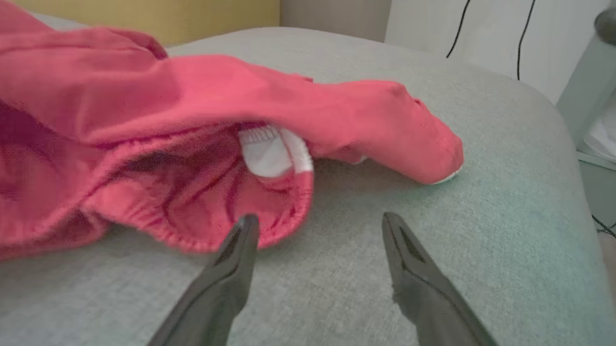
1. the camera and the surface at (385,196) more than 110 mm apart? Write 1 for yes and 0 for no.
1
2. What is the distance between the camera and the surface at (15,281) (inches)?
around 4 in
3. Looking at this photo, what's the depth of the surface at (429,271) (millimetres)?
around 76 mm
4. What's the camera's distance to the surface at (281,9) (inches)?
around 30 in
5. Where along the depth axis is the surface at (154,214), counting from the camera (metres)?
around 0.11 m
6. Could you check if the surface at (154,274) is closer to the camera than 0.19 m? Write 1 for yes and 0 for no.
1
